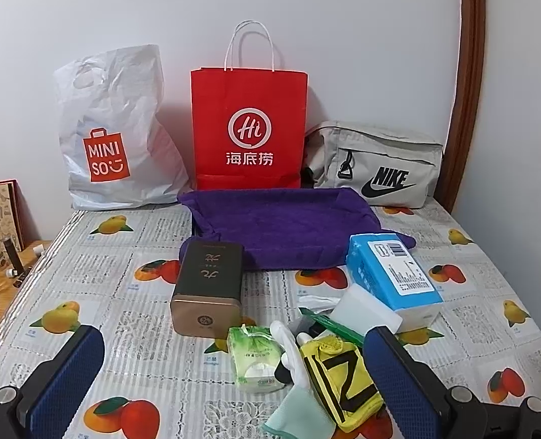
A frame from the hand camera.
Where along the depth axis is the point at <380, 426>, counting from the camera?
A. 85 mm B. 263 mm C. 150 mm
B

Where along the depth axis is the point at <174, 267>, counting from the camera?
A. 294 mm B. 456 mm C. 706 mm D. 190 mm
B

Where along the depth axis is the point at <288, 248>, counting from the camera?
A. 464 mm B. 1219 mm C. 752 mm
A

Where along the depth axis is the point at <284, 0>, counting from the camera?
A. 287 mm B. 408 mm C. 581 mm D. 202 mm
C

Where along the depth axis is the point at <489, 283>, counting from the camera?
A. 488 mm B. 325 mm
A

